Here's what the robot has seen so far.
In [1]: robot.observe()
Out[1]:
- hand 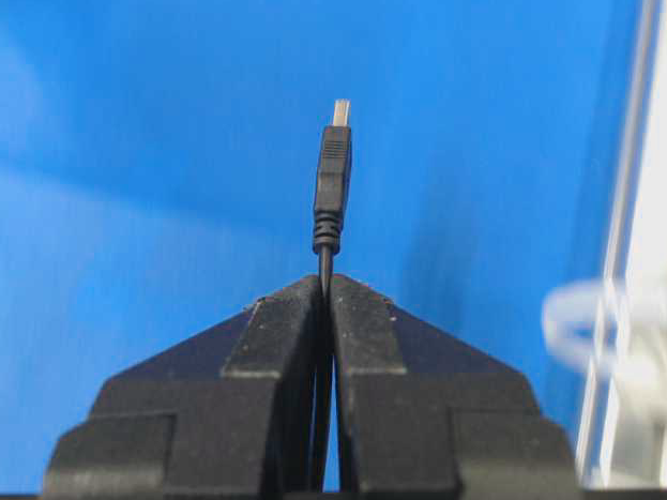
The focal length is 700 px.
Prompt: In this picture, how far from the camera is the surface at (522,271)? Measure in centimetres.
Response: roughly 22.0 centimeters

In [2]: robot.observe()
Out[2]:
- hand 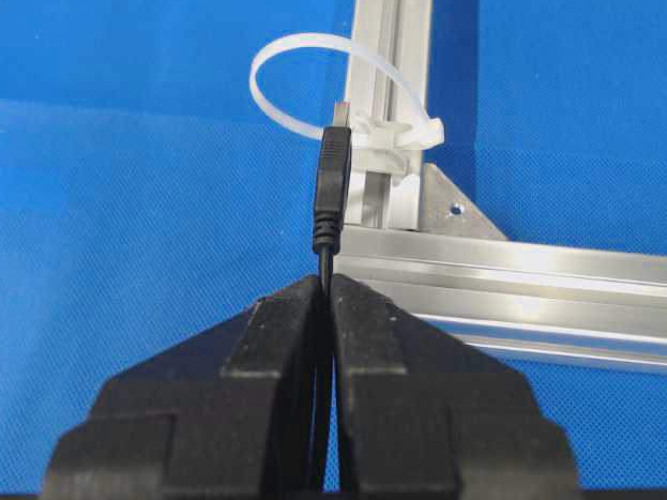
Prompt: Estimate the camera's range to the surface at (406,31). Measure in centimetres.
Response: roughly 25.8 centimeters

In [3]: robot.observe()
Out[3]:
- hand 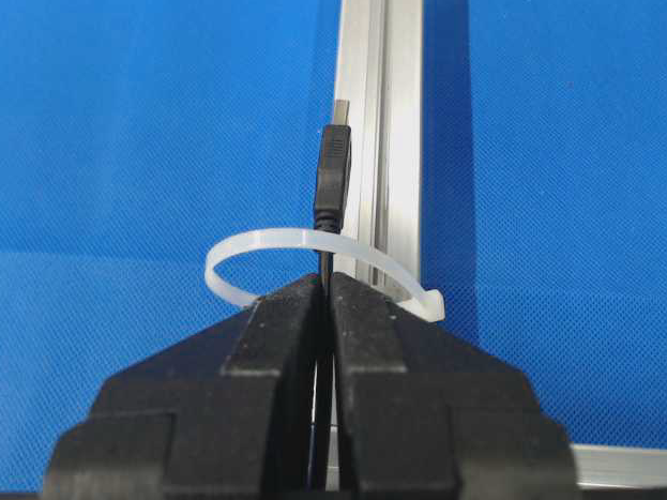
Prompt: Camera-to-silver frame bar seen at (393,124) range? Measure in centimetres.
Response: roughly 22.3 centimeters

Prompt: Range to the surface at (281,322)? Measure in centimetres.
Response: roughly 10.7 centimeters

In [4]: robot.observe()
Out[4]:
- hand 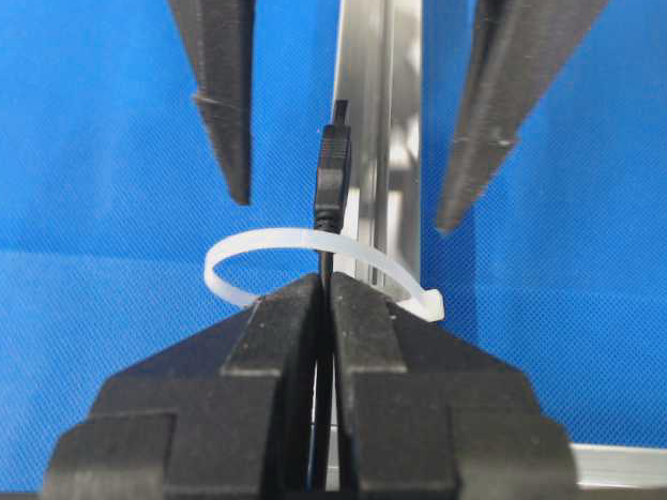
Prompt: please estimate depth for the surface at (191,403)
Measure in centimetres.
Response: roughly 7.8 centimeters

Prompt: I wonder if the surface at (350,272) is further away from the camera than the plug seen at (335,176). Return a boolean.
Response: true

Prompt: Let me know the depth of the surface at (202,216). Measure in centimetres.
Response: roughly 23.3 centimeters

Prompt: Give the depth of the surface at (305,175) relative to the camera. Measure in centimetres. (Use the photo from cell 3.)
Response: roughly 24.1 centimeters

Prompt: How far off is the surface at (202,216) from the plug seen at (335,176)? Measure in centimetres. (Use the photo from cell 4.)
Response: roughly 8.0 centimeters

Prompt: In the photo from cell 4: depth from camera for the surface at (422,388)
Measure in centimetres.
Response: roughly 8.2 centimeters

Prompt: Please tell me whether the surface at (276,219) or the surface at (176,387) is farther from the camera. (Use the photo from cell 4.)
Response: the surface at (276,219)

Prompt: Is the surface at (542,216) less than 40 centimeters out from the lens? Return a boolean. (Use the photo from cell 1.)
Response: true

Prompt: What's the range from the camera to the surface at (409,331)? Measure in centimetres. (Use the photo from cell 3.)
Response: roughly 10.3 centimeters

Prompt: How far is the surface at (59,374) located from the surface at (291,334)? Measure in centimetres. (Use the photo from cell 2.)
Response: roughly 14.6 centimeters

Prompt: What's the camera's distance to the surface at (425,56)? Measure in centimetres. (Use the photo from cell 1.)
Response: roughly 25.5 centimeters

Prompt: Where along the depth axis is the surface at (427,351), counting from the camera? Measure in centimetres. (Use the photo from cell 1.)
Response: roughly 9.2 centimeters

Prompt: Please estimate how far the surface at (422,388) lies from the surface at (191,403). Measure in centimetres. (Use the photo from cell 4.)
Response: roughly 2.7 centimeters

